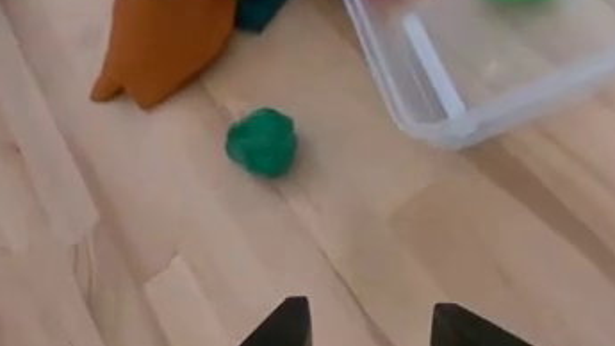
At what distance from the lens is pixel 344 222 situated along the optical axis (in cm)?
41.2

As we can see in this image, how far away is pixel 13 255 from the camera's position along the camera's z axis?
1.717 feet

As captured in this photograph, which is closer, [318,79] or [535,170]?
[535,170]

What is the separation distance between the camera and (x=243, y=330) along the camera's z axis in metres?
0.407

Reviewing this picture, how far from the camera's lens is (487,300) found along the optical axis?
1.158 ft

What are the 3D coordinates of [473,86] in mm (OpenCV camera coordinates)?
(117, -60, 416)

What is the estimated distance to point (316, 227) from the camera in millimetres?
418

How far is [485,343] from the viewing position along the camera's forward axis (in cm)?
8.6

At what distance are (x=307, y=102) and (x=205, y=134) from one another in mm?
92

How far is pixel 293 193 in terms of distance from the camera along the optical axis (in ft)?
1.434

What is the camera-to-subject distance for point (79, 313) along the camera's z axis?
46.8 cm

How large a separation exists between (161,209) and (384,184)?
0.188 meters

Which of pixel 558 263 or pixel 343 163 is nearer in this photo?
pixel 558 263

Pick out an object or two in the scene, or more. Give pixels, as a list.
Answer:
- clear tupperware [526, 18]

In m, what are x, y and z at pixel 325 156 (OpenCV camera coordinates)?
(0.014, -0.012, 0.439)

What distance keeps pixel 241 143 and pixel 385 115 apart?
4.25 inches

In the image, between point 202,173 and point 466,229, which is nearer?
point 466,229

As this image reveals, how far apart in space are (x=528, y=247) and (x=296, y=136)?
19.1 centimetres
